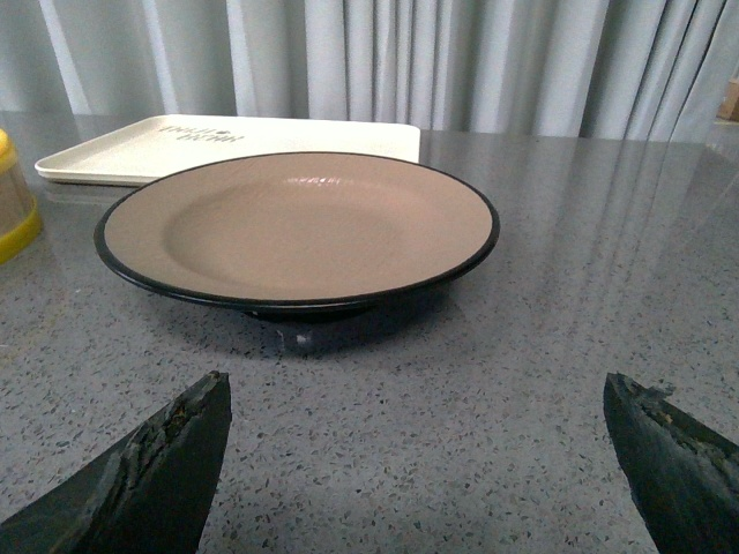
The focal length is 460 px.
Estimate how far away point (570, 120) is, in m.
0.656
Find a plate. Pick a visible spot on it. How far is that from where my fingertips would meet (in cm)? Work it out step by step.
Where the fingertips would meet: at (406, 385), depth ~ 10.0 cm
Plate: at (298, 231), depth ~ 31.3 cm
Ahead = object depth - fingertip depth = 31.3 - 10.0 = 21.3 cm
Right of the fingertips ~ -5.6 cm
Down from the fingertips ~ -5.7 cm
Total distance = sqrt(ahead**2 + right**2 + down**2) = sqrt(21.3**2 + (-5.6)**2 + (-5.7)**2) = 22.7 cm
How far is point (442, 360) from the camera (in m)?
0.227
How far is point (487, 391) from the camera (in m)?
0.209
